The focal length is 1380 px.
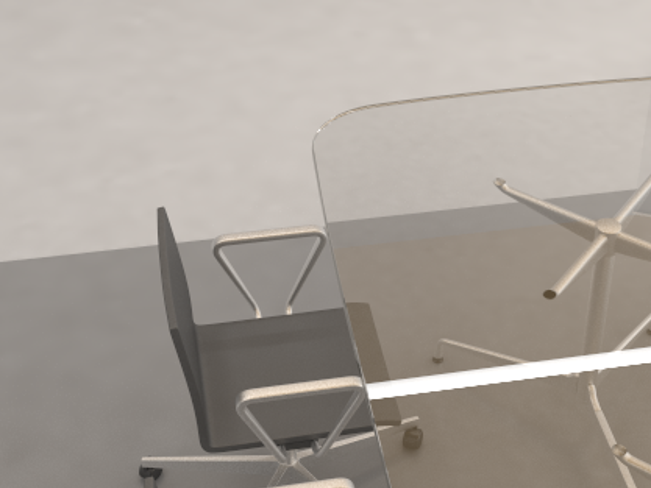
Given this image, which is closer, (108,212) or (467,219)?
(467,219)

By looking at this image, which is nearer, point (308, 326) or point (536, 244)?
point (536, 244)

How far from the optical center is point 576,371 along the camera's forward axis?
293 cm

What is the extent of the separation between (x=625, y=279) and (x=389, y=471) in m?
0.79

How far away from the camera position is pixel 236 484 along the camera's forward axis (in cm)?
366

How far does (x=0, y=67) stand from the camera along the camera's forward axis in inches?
207

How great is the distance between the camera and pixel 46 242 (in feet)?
14.6

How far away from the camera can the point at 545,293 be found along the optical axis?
313 cm

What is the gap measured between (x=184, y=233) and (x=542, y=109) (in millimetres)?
1322

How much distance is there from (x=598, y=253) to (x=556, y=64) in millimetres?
2156

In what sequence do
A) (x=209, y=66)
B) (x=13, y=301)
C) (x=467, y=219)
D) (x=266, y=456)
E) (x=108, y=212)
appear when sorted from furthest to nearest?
(x=209, y=66), (x=108, y=212), (x=13, y=301), (x=266, y=456), (x=467, y=219)

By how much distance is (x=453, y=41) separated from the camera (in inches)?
212

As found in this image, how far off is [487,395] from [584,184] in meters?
0.79

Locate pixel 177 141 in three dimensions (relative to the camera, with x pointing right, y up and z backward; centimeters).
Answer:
(-52, 36, -487)

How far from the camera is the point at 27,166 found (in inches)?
187

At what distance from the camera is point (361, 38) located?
541 centimetres

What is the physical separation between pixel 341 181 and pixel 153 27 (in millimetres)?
2257

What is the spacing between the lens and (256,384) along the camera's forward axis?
3335 mm

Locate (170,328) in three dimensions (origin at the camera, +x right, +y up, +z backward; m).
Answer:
(-0.32, -0.17, -2.93)

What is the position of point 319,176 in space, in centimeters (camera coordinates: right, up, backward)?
(-2, 17, -348)

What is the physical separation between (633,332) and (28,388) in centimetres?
175

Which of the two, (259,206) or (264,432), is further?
(259,206)

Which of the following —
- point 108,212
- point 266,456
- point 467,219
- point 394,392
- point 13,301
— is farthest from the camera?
point 108,212
